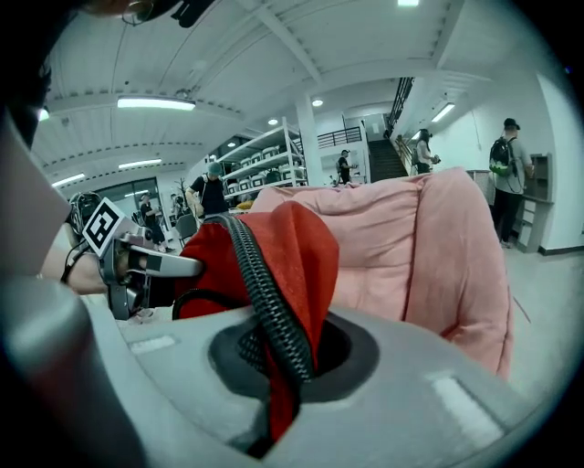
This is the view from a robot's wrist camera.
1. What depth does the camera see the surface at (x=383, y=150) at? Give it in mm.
4286 mm
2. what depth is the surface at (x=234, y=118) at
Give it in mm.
2435 mm
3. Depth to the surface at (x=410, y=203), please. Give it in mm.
262 mm
